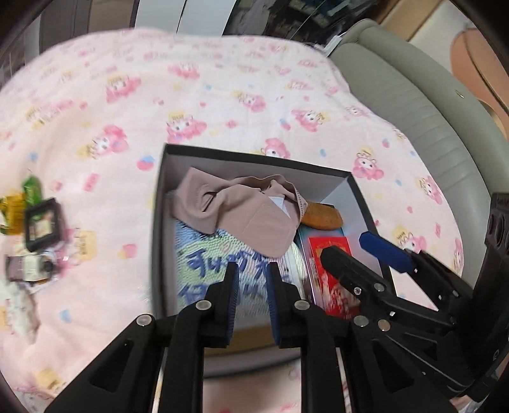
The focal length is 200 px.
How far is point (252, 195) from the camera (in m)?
0.264
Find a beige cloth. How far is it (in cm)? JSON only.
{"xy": [209, 202], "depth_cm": 23.6}
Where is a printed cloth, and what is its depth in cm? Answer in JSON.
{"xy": [216, 104], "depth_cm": 39.6}
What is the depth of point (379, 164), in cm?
39.5
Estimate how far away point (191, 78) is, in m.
0.390
